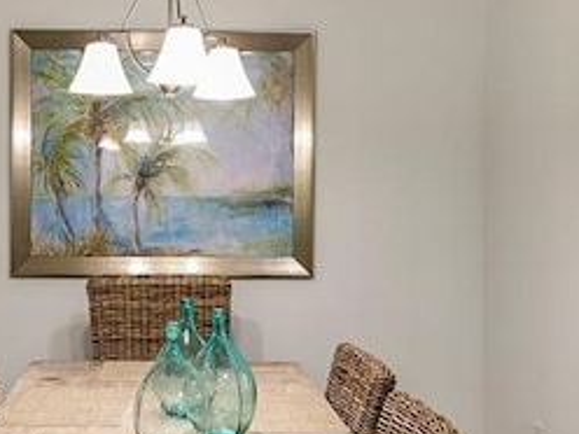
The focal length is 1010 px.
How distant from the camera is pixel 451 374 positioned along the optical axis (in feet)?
14.2

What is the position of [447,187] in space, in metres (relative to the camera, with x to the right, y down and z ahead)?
(0.64, -0.12, 4.28)

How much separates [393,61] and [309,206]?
0.70 m

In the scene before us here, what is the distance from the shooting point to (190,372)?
210cm

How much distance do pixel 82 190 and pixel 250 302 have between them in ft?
2.73

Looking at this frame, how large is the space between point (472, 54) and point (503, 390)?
4.49 ft

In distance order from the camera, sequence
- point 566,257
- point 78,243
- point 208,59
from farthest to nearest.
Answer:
1. point 78,243
2. point 566,257
3. point 208,59

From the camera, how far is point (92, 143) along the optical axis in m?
4.05

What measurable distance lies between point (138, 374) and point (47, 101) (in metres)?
1.44

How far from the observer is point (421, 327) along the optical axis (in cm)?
431

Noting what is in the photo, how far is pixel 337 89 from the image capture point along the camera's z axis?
13.8 ft

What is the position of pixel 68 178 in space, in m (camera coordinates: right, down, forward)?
(-0.90, -0.16, 4.05)

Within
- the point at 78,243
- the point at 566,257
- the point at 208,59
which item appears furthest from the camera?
the point at 78,243

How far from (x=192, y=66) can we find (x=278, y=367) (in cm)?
125

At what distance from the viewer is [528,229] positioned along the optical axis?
381 cm

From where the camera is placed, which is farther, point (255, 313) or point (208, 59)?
point (255, 313)

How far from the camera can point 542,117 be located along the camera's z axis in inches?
144

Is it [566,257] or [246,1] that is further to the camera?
[246,1]

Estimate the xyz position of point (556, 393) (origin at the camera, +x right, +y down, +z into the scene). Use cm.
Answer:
(89, 59, 356)

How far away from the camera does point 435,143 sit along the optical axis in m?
4.27

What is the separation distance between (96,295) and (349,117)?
50.7 inches

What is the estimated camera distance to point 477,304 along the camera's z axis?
433 cm

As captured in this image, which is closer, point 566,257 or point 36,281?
point 566,257
